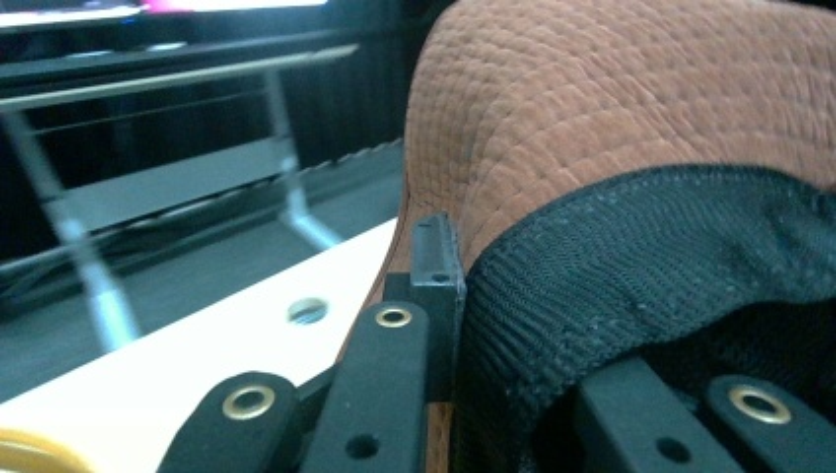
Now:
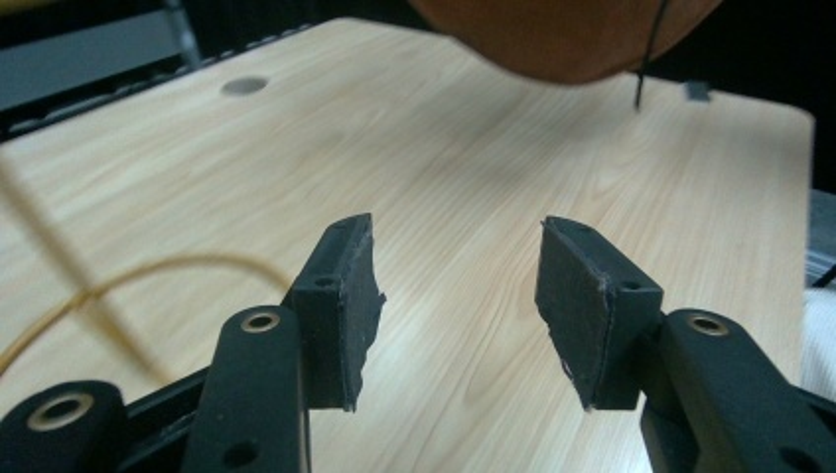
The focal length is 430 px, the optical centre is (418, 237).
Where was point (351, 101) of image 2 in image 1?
hidden
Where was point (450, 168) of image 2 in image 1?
out of view
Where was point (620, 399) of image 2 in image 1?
on the gripper
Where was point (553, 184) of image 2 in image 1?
out of view
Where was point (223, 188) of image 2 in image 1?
out of view
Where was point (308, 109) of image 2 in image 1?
hidden
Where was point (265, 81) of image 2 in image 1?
[325, 306]
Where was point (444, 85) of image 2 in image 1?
hidden
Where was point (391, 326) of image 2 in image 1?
out of view
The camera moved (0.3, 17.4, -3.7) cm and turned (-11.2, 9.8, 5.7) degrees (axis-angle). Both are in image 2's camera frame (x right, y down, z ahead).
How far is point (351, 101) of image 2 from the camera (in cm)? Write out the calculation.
In image 1: hidden, so can't triangulate
Estimated depth ≈ 44.4 cm
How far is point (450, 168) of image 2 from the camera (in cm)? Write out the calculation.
In image 1: out of view, so can't triangulate
Estimated depth ≈ 34.8 cm
